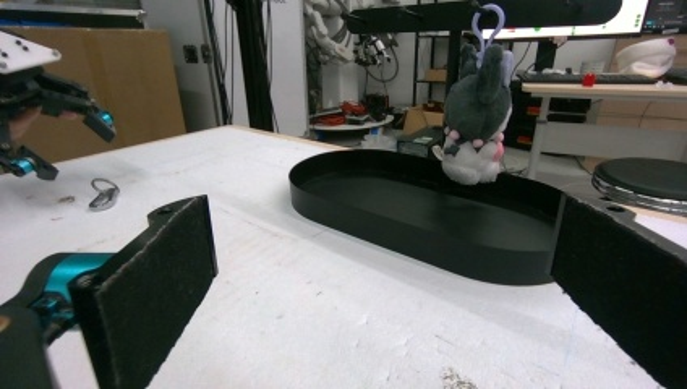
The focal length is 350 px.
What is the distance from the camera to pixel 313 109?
10.928 ft

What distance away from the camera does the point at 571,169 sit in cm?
224.6

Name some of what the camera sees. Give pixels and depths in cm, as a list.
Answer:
- black oval tray (405,226): 27.8 cm
- grey plush toy (477,114): 31.2 cm

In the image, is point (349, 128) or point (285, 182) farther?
point (349, 128)

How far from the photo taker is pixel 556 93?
120.9 cm

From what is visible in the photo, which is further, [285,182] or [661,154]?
[661,154]

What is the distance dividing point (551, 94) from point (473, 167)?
1.122m

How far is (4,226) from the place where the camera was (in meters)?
0.354

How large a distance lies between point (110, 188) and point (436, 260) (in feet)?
1.301

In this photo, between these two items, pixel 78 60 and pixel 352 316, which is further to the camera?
pixel 78 60

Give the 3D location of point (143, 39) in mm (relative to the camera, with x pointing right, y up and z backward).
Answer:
(-1055, 812, -1842)

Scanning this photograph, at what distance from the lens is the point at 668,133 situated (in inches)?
57.61

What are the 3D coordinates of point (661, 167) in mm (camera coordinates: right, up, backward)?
(887, 72, -975)

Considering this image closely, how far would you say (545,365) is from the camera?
0.188 metres

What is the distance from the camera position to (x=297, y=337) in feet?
0.692

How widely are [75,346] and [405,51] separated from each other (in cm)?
346.8

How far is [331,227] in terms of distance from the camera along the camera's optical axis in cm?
33.2

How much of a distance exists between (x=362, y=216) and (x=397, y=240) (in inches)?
1.47
